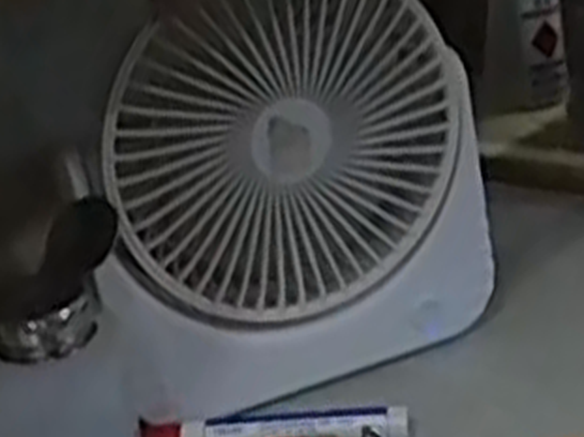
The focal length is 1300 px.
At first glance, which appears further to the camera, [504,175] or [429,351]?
[504,175]

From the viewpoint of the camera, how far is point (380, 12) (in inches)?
22.57

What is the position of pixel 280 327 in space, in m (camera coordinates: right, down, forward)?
(-0.005, 0.050, 0.600)

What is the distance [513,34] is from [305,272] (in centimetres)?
41.2

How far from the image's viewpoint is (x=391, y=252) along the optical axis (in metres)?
0.614

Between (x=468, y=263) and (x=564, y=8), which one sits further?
(x=564, y=8)

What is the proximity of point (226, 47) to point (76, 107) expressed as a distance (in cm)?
6.7

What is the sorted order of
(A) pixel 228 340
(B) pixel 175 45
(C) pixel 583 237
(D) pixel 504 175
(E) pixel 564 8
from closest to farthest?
1. (B) pixel 175 45
2. (A) pixel 228 340
3. (C) pixel 583 237
4. (D) pixel 504 175
5. (E) pixel 564 8

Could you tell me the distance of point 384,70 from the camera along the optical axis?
596 mm

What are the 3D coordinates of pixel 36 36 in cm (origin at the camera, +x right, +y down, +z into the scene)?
(-7.4, -5.3, 38.7)

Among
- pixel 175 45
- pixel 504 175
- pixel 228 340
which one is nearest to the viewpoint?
pixel 175 45

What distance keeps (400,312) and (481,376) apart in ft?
0.164

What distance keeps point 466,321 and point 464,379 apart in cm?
4.0

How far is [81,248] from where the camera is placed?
1.717 ft

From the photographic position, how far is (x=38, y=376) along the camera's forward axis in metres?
0.514

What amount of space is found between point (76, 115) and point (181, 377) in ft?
0.420

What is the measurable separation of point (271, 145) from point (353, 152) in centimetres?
4.5

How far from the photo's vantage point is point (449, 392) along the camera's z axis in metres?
0.606

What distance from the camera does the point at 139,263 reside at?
22.47 inches

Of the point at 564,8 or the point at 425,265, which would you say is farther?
the point at 564,8

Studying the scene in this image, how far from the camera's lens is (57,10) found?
15.29 inches

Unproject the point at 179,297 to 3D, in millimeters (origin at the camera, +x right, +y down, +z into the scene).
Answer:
(-50, 35, 585)

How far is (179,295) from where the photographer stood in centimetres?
58.4
